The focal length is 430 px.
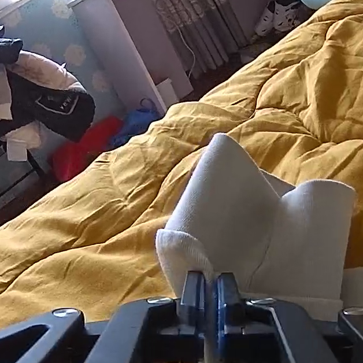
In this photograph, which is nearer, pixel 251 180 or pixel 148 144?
pixel 251 180

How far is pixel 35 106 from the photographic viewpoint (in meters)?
1.552

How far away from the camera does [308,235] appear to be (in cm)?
15.5

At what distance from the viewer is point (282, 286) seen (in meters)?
0.148

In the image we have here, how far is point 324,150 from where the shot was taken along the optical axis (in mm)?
256

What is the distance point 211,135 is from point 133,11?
171.8 cm

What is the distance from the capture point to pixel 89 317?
0.209 m

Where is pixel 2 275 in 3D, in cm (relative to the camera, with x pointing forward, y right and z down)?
(26.6, -11.9, 6.2)

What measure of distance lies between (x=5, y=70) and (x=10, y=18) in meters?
0.543

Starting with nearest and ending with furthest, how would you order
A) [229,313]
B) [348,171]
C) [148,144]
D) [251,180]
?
[229,313]
[251,180]
[348,171]
[148,144]

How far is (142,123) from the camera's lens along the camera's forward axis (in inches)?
75.36

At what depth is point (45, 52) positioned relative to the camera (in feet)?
6.491

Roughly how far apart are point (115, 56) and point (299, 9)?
3.354ft

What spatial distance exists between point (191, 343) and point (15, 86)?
1628 millimetres

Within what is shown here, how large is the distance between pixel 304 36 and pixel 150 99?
60.12 inches

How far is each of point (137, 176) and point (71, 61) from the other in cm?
189.0

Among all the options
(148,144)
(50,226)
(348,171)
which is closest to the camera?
(348,171)

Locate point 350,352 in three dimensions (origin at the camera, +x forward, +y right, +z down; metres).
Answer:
(0.082, 0.035, 0.037)

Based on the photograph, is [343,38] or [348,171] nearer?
[348,171]

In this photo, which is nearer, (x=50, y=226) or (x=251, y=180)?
(x=251, y=180)

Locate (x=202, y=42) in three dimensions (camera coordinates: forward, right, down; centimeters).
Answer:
(229.5, 10.9, -76.7)

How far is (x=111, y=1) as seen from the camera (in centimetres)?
164.4

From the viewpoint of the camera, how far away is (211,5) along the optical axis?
228.6 centimetres
